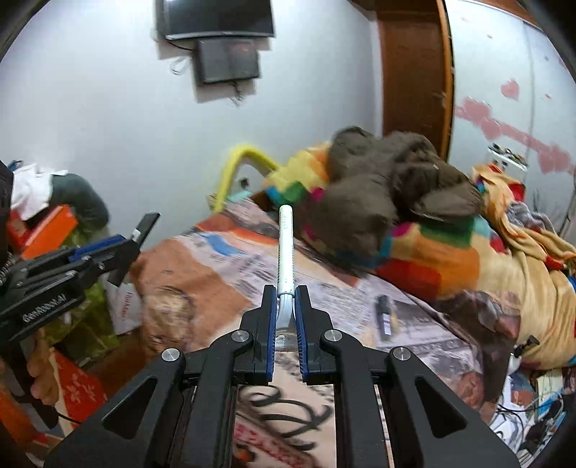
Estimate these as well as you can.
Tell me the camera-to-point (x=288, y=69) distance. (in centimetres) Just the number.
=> 127.3
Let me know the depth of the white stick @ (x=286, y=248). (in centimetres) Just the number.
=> 13.5
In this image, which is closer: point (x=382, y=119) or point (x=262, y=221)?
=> point (x=262, y=221)
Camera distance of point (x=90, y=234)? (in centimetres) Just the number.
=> 84.3
